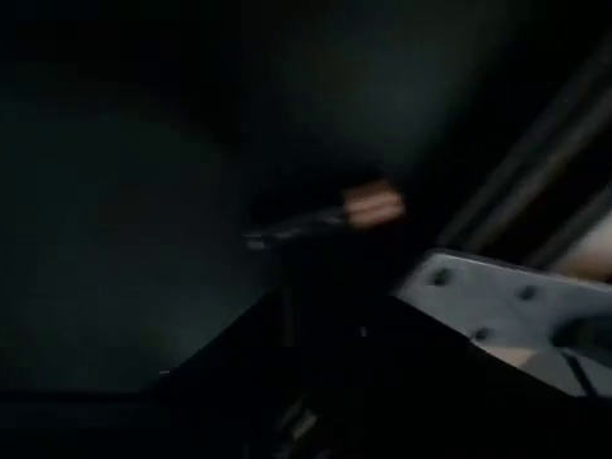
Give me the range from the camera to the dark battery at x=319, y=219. Roughly 5.6in from the viewpoint.
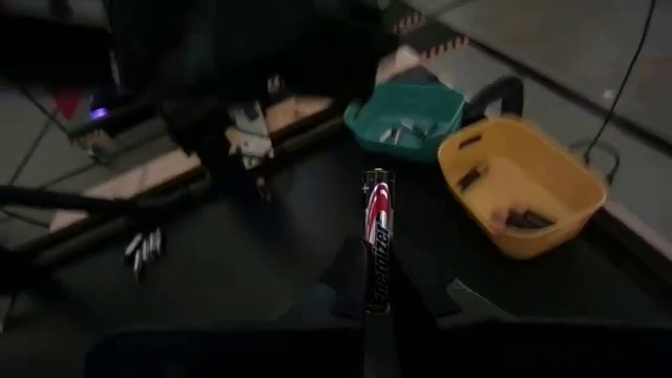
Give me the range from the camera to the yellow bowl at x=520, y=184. Roughly 15.5in from the viewpoint.
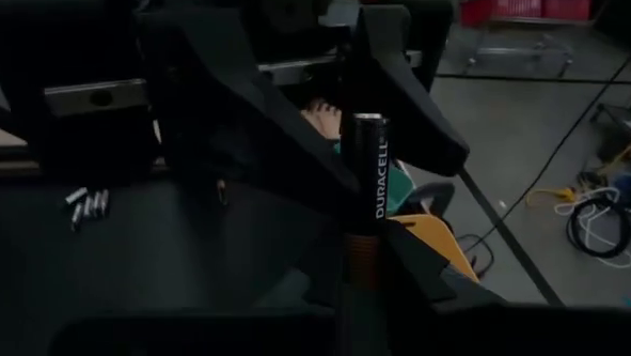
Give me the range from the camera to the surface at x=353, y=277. Roughly 3.8in from the viewpoint.
